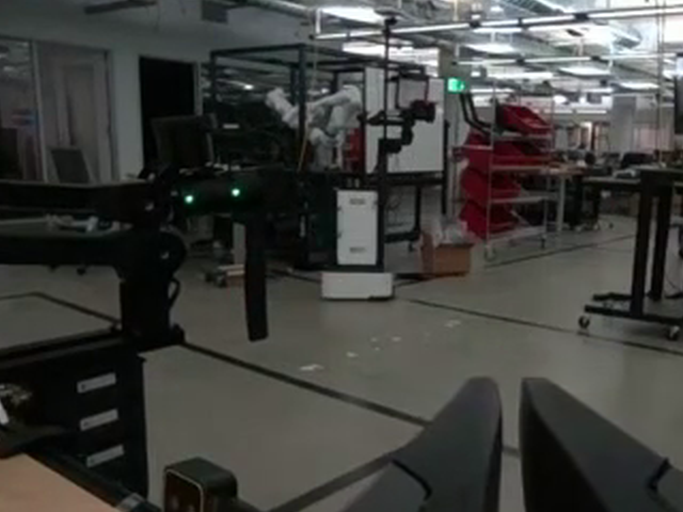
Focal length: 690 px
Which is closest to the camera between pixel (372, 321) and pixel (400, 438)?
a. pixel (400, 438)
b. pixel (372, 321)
a
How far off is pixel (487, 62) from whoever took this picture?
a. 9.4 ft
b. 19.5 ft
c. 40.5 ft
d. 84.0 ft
b
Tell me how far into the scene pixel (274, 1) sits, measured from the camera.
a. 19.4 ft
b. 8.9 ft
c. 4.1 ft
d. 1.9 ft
a
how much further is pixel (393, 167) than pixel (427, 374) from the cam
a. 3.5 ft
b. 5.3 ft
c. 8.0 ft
b
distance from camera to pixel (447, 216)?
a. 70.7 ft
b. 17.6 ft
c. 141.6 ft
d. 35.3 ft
b
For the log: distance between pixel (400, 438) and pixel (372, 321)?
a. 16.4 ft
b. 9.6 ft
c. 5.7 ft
c
